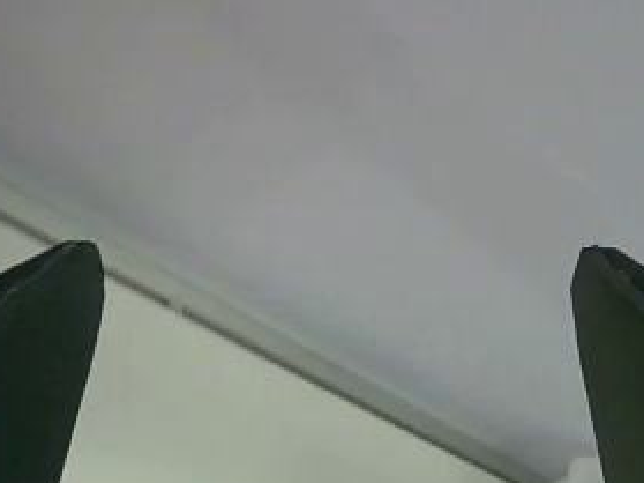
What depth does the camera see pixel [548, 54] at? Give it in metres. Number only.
0.457
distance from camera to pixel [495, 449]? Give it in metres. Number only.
0.977
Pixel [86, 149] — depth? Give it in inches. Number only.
22.7
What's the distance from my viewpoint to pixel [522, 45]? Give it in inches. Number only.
17.8
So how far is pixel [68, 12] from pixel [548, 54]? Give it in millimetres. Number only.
250
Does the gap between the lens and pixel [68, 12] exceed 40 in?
Nope
